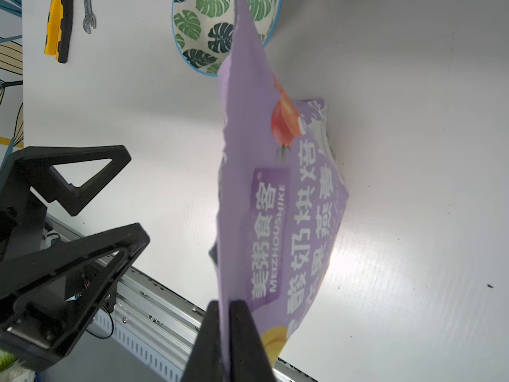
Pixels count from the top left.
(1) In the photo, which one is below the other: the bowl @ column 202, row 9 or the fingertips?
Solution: the fingertips
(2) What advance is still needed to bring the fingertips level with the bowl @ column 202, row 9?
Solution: 0.274 metres
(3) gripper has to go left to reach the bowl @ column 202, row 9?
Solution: yes
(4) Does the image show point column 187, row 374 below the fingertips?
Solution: yes
